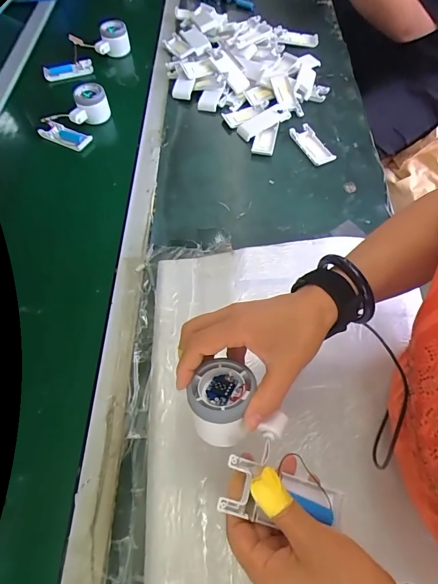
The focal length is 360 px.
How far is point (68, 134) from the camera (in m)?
0.671
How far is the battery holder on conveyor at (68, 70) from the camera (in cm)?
79.1
